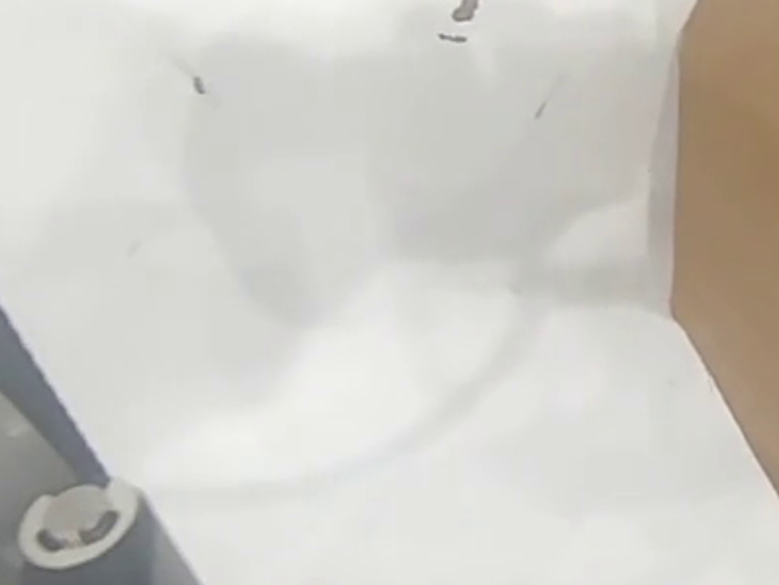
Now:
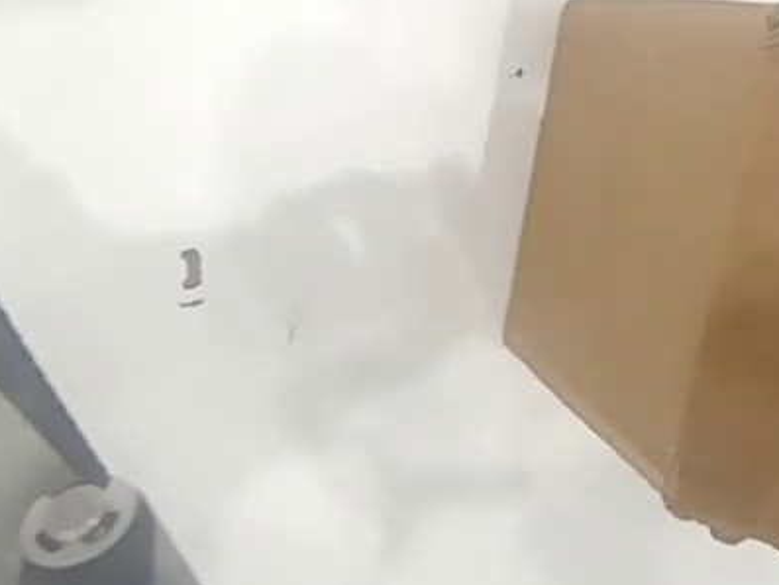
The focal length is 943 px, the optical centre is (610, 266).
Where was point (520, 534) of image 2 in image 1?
[670, 393]
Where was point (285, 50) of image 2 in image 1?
out of view
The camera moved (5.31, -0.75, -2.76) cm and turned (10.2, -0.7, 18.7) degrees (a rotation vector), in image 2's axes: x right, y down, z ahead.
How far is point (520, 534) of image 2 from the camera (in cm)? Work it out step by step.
Same point in image 1: (670, 393)
Lens distortion: small
Corrected for the turn = (670, 393) rotated by (-10.2, 0.7, -18.7) degrees = (751, 538)
Shift in x = 751 - 520 = 231 px
Pixels from centre = 751 - 610 = 141 px
Depth = (focal length * move right - pixels from centre * move ahead) / shift = (943 * 5.31 - 141 * (-2.76)) / 231 = (5007.33 - (-389.16)) / 231 = 5396.49 / 231 = 23.4 cm
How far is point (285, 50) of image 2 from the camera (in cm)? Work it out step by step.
Same point in image 1: out of view, so can't triangulate
Depth: about 18.0 cm
